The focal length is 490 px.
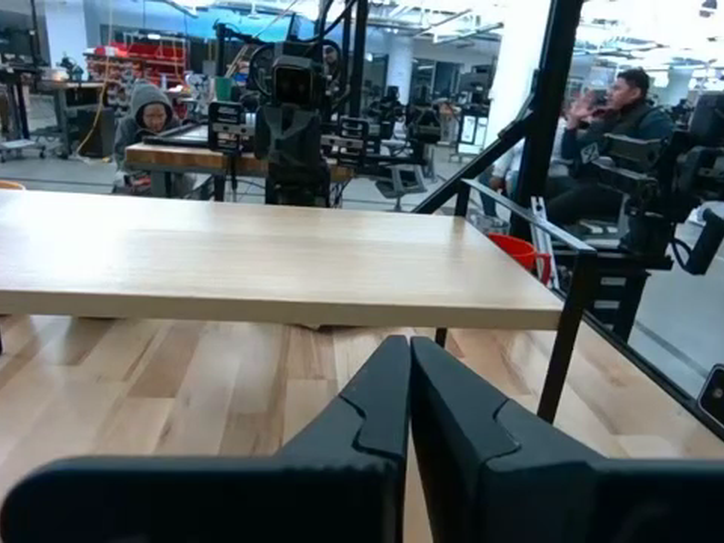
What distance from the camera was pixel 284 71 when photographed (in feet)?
2.190

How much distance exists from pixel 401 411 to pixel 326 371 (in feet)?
1.288

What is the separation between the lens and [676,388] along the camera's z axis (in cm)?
47.8

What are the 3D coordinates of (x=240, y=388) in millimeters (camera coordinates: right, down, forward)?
(-103, 100, 417)

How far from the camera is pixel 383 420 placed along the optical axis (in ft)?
0.220

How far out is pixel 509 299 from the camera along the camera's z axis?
10.29 inches

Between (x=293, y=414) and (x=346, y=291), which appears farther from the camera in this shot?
(x=293, y=414)

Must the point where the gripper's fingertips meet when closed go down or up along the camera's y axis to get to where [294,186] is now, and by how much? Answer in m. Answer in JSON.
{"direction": "up", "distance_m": 0.145}

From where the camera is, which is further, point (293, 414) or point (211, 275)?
point (293, 414)

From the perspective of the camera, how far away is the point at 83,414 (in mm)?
368

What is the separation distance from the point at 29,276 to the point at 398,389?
225 mm

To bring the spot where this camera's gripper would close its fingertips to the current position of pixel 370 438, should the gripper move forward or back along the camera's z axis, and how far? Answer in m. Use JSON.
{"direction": "back", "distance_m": 0.047}

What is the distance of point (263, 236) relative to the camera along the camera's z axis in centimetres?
34.2

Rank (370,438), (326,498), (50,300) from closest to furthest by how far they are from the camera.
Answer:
(326,498), (370,438), (50,300)

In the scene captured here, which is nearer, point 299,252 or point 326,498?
point 326,498

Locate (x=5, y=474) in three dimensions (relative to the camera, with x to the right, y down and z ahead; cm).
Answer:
(-22.3, 12.7, 30.5)

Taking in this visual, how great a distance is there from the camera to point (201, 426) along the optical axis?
1.205 feet

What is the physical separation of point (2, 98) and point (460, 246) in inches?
232.71

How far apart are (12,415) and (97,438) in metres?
0.073

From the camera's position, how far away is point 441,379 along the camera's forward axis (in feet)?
0.268

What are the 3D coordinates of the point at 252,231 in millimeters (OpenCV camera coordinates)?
(-78, -29, 352)

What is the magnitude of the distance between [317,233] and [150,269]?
0.131 metres

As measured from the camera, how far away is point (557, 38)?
26.22 inches

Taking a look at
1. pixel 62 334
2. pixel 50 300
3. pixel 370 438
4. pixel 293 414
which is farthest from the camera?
pixel 62 334

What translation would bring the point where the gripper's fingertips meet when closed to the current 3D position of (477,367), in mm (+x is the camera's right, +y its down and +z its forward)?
(103, 75, 374)

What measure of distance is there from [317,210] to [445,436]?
366 millimetres

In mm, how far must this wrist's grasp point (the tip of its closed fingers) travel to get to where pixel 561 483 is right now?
68
